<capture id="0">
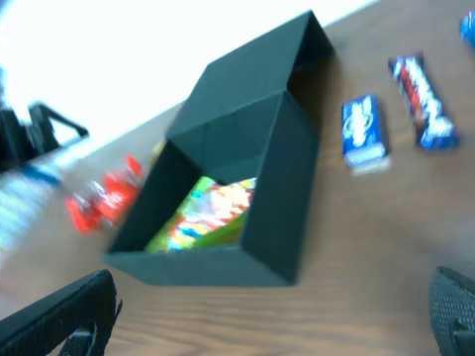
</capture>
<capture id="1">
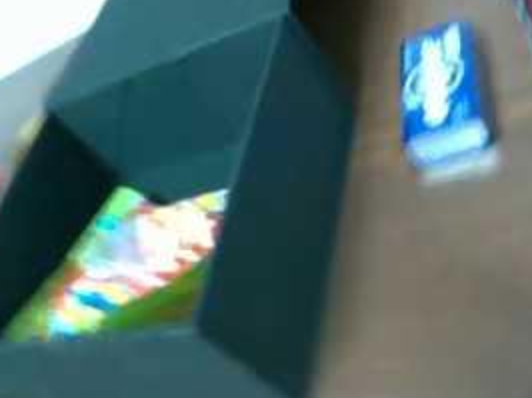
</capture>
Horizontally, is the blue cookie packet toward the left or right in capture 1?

Right

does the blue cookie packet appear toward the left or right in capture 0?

Right

